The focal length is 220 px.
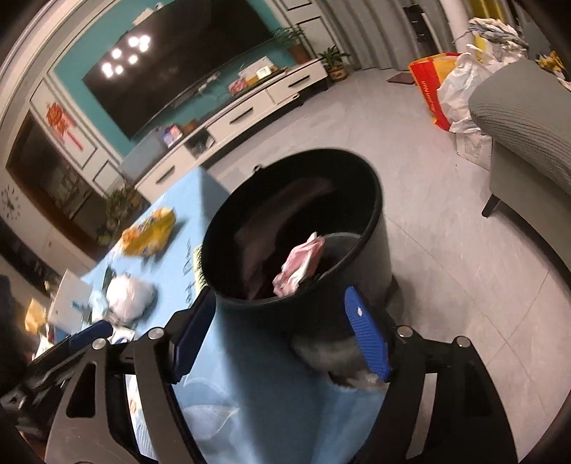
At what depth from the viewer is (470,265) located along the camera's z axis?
414 millimetres

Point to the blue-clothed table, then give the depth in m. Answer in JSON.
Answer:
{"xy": [178, 221], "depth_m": 0.383}

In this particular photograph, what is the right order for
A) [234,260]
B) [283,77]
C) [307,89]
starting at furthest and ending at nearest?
[307,89] → [283,77] → [234,260]

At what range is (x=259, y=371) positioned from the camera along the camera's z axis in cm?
19.0

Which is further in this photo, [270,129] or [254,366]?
[270,129]

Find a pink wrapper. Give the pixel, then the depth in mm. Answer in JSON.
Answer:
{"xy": [302, 262], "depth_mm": 321}

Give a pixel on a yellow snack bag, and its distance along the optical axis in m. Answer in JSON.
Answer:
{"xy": [148, 232], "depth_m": 0.318}

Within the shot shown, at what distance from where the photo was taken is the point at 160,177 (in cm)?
167.6

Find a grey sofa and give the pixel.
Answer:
(528, 118)

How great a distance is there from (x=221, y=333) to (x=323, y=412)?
0.195m

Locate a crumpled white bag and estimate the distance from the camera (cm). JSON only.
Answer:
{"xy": [129, 296], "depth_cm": 23.3}

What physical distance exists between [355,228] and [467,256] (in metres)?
0.384

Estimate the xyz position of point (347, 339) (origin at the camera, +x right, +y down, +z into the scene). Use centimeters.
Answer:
(8.7, 14.5, 26.2)

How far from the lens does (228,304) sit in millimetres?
185

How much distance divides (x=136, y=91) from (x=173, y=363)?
88.32 inches

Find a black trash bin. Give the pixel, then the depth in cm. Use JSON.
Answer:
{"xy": [378, 228], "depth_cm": 17.2}

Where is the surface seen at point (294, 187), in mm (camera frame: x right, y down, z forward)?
(17, -66, 318)

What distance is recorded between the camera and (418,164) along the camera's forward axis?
0.710m

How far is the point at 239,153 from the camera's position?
5.578 feet

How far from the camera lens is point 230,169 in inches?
62.27

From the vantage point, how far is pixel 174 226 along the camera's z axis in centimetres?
38.0

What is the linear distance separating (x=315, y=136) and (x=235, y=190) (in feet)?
3.624

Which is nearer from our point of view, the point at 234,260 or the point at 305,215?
the point at 234,260
